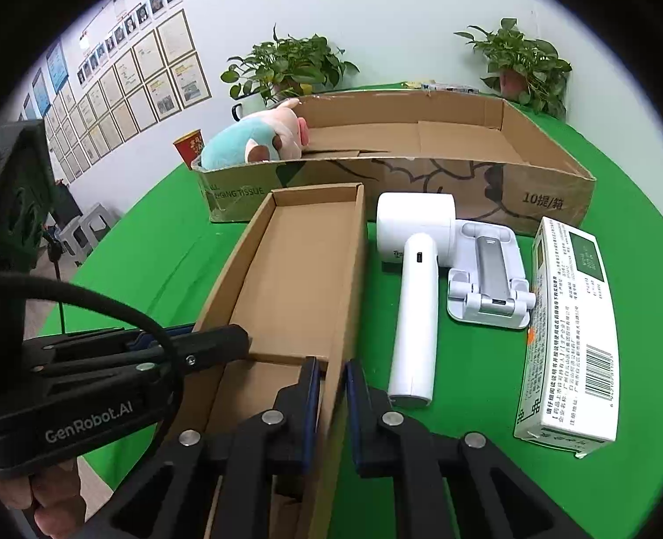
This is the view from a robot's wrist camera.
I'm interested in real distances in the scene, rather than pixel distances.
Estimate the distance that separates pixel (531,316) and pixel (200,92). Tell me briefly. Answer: Somewhere around 159.3 cm.
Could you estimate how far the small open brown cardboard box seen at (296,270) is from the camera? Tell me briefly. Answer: Maybe 17.0 cm.
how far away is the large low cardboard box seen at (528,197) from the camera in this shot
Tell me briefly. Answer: Roughly 17.9 cm from the viewpoint.
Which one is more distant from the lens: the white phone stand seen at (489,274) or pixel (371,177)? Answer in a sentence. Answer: Pixel (371,177) lies farther out.
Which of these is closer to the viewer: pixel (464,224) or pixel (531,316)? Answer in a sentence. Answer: That would be pixel (531,316).
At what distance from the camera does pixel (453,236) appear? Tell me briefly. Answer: About 16.4 cm from the camera.
